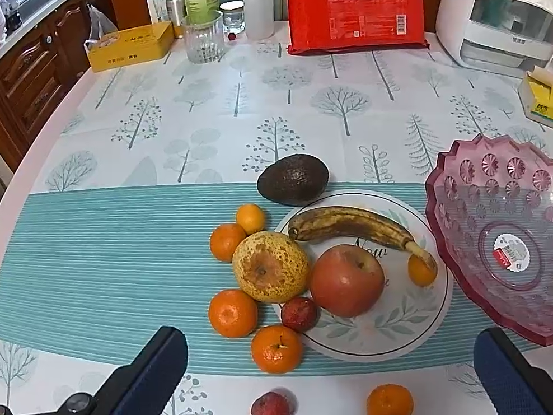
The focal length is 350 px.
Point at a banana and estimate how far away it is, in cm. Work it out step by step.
Location: (320, 223)
Edges: (294, 216), (417, 244)
Size in pixels = sqrt((417 - 294)**2 + (244 - 216)**2) = 126 px
Physical size ~ 12.8 cm
Distance = focal length * physical size / size in pixels = 350 * 12.8 / 126 = 35.6 cm
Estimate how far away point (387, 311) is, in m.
0.339
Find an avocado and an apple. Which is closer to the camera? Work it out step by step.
Avocado: pixel (295, 180), depth ~ 36.6 cm
Apple: pixel (348, 276), depth ~ 30.1 cm
Depths: 30.1 < 36.6
Answer: apple
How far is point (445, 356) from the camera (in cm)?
31.5
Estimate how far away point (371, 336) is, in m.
0.323
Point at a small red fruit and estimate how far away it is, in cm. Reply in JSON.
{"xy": [271, 410], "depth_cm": 25.5}
